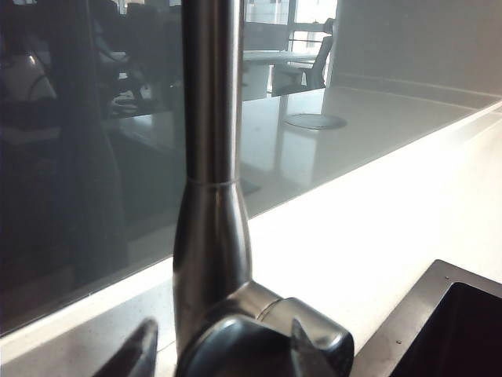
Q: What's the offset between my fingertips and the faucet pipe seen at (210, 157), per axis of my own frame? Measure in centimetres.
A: left by 1.2 centimeters, up by 1.6 centimeters, forward by 7.8 centimeters
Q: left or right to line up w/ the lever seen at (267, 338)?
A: right
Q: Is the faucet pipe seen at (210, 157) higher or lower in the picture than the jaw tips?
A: higher
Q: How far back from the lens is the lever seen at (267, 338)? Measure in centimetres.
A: 10.2 centimeters
